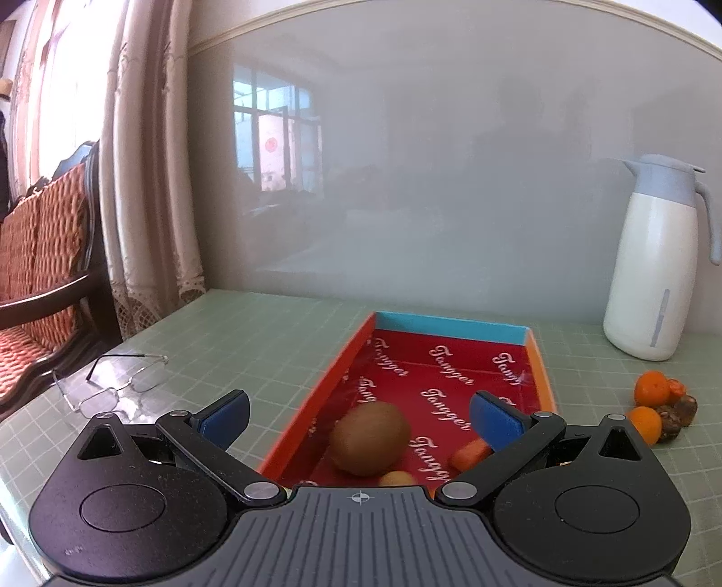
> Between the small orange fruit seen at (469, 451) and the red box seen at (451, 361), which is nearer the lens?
The small orange fruit
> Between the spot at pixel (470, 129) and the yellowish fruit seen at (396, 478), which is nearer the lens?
The yellowish fruit seen at (396, 478)
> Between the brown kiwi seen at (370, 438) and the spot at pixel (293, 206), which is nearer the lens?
The brown kiwi seen at (370, 438)
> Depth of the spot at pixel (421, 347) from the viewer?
14 in
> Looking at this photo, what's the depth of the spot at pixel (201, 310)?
20 in
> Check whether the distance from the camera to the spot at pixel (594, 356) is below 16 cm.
No
